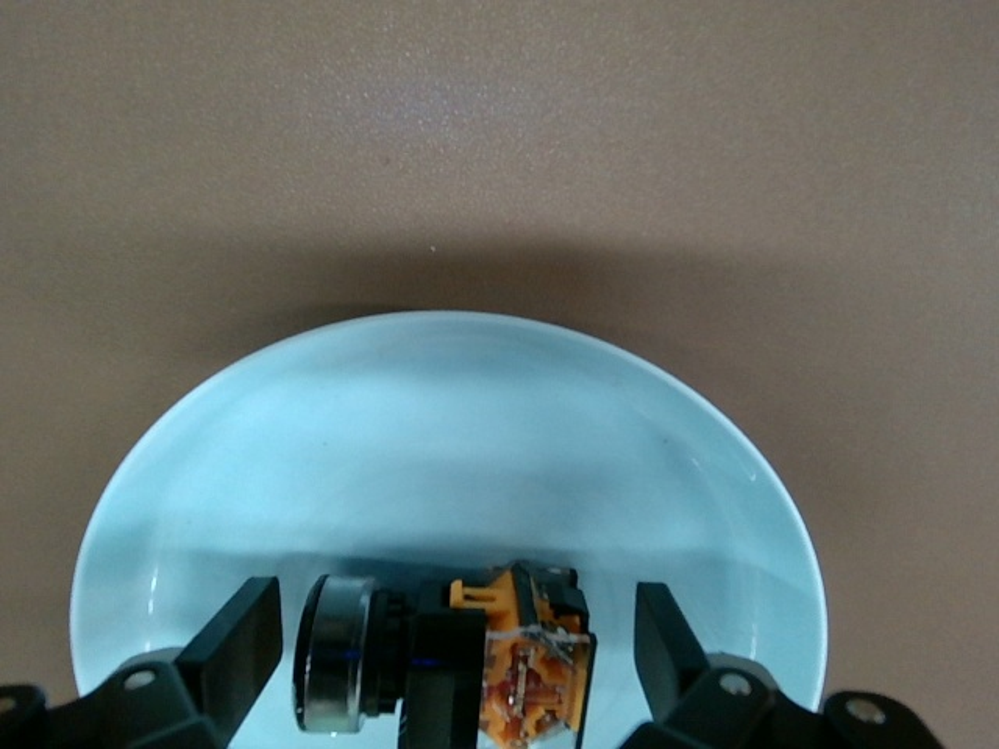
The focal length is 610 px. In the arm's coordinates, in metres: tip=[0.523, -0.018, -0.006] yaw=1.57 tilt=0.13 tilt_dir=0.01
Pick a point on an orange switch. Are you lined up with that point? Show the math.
Orange switch: pixel (525, 674)
Where the gripper would land: (463, 596)
Error right in the image ≈ 0.015 m
Error up in the image ≈ -0.001 m
Image right, in the arm's axes = (cos(yaw), sin(yaw)) = (cos(1.57), sin(1.57)) = (0.001, 1.000)
Image up, in the arm's axes = (-sin(yaw), cos(yaw)) = (-1.000, 0.001)
Move = error right × image right + error up × image up = 0.015 × (0.001, 1.000) + (-0.001) × (-1.000, 0.001) = (0.001, 0.015) m
New position = tip + move = (0.523, -0.018) + (0.001, 0.015) = (0.524, -0.003) m
Distance to move = √(0.001² + 0.015²) = 0.015 m
Lined up (within 0.02 m)? 0.015 < 0.02, so yes
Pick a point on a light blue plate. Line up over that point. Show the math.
Light blue plate: pixel (453, 439)
Where the gripper would land: (463, 596)
Error right in the image ≈ -0.001 m
Error up in the image ≈ 0.046 m
Image right, in the arm's axes = (cos(yaw), sin(yaw)) = (cos(1.57), sin(1.57)) = (0.001, 1.000)
Image up, in the arm's axes = (-sin(yaw), cos(yaw)) = (-1.000, 0.001)
Move = error right × image right + error up × image up = -0.001 × (0.001, 1.000) + 0.046 × (-1.000, 0.001) = (-0.046, -0.001) m
New position = tip + move = (0.523, -0.018) + (-0.046, -0.001) = (0.477, -0.019) m
Distance to move = √((-0.046)² + (-0.001)²) = 0.046 m
Lined up to begin with (within 0.02 m)? 0.046 ≥ 0.02, so no
